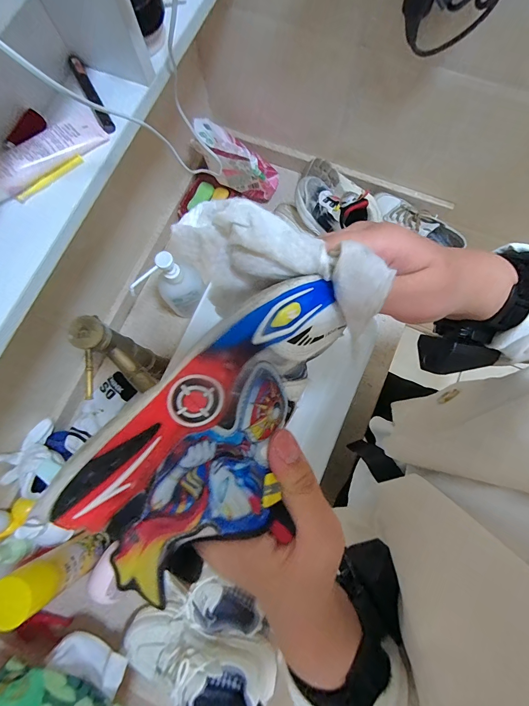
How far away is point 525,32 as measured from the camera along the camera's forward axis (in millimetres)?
414

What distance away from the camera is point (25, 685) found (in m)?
0.425

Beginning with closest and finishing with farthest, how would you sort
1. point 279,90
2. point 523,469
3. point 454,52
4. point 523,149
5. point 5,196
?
point 523,469 → point 5,196 → point 454,52 → point 523,149 → point 279,90

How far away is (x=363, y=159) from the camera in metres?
0.707

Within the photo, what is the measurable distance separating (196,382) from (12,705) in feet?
1.847

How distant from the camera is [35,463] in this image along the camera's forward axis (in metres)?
0.569

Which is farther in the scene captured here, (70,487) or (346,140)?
(346,140)

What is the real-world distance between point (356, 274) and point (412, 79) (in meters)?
0.589

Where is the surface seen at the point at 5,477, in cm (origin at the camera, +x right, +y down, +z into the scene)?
(-45.7, 21.9, 57.5)

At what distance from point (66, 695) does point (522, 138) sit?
1.088 meters

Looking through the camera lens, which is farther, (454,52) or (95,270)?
(95,270)

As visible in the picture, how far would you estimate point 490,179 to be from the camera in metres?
0.636

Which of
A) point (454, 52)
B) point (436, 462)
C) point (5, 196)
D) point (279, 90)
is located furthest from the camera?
point (279, 90)

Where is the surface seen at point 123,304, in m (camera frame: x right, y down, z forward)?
(-0.306, -0.104, 0.705)

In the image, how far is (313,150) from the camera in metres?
0.735

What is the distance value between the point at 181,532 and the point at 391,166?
794 mm

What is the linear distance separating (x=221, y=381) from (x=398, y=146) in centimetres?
72.1

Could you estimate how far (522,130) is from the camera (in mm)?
541

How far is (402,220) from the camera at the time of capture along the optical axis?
2.225 ft

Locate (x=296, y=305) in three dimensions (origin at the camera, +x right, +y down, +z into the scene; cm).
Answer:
(1.6, -2.3, 15.7)

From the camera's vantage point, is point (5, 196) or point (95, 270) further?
point (95, 270)

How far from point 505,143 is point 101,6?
0.635 m

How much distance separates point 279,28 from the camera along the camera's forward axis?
0.547 meters
